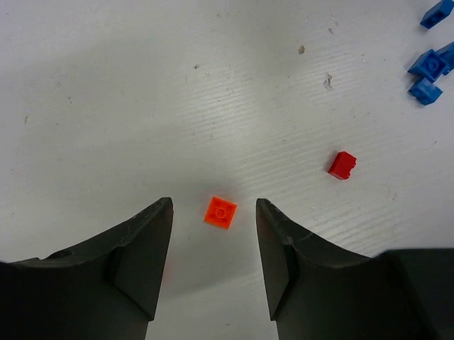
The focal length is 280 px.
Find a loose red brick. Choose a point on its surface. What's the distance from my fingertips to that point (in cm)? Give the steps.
Where the fingertips would meet: pixel (217, 204), depth ~ 14.9 cm
Loose red brick: pixel (342, 164), depth ~ 17.4 cm
Forward = object depth - fingertip depth = 17.4 - 14.9 = 2.5 cm
Right of the fingertips ~ 7.8 cm
Down from the fingertips ~ -2.2 cm
Straight-line distance = sqrt(forward**2 + right**2 + down**2) = sqrt(2.5**2 + 7.8**2 + (-2.2)**2) = 8.5 cm
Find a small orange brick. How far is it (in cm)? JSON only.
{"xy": [220, 212], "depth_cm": 17.2}
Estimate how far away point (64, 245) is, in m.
0.167
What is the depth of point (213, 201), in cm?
17.2
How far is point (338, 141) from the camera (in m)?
0.181
